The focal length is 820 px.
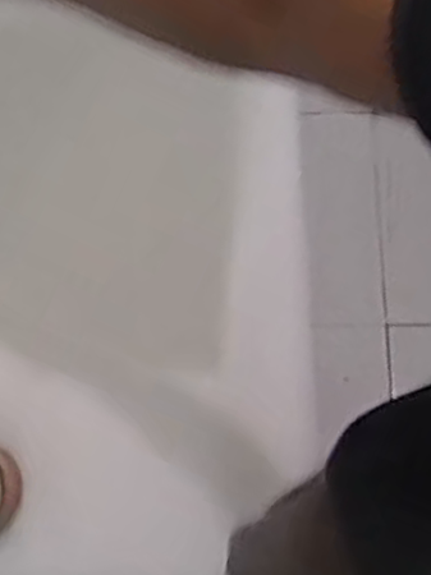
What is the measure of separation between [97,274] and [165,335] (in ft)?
0.484

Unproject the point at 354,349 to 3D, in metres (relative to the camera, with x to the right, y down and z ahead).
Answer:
(0.233, 0.105, 1.392)

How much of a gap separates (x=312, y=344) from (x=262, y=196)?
10.13 inches

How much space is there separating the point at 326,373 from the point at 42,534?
0.523 metres

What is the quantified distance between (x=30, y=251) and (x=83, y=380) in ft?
0.732

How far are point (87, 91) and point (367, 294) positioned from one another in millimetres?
566

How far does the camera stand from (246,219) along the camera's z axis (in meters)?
1.346

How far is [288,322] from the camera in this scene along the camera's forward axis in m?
1.366

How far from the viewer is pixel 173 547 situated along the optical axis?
1238 mm

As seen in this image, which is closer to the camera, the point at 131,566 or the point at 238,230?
the point at 131,566

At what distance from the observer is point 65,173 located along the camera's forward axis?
50.73 inches

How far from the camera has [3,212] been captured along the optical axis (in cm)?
128.0

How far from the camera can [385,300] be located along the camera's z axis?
1.413m

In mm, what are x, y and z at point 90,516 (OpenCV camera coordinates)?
(-193, 354, 1237)

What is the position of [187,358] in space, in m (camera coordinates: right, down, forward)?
(-0.045, 0.115, 1.318)

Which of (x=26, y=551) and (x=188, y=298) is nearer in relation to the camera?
(x=26, y=551)

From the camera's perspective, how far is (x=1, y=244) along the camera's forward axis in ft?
4.217

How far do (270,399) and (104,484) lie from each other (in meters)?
0.299

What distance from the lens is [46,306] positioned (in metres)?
1.306

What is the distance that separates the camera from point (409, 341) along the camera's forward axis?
1410 millimetres
